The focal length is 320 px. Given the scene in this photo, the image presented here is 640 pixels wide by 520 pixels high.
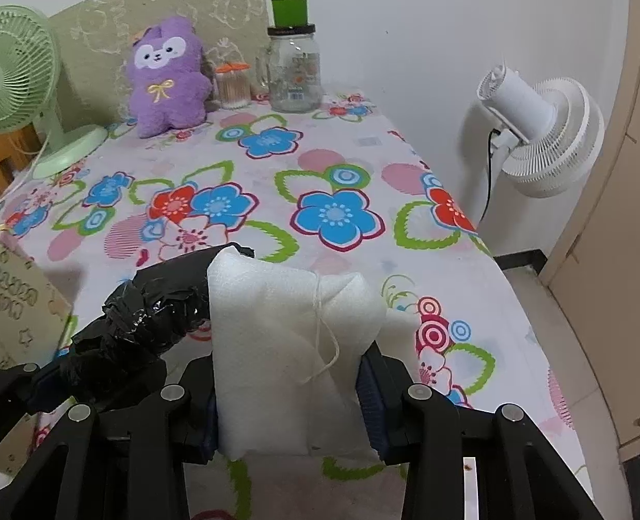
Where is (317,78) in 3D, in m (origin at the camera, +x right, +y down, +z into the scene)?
(0.001, -0.279, 0.434)

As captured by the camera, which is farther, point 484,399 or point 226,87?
point 226,87

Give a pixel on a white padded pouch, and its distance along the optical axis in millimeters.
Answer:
(288, 337), 96 millimeters

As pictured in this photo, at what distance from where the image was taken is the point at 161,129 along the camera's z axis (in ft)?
1.408

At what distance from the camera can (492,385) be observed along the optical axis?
0.556ft

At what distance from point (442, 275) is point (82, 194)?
1.403 ft

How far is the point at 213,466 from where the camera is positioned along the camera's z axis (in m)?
0.139

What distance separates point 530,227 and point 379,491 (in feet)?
3.893

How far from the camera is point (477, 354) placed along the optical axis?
7.32 inches

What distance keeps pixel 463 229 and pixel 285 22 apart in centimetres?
36.9

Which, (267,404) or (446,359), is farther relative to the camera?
(446,359)

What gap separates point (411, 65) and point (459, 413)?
0.668 metres

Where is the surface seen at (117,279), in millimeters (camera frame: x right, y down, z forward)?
(-169, 18, 229)

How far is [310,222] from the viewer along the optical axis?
10.80 inches

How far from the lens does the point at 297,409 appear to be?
0.303 feet

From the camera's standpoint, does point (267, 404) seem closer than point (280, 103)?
Yes

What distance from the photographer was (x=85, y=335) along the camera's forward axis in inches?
3.99

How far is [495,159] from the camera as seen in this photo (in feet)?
1.868
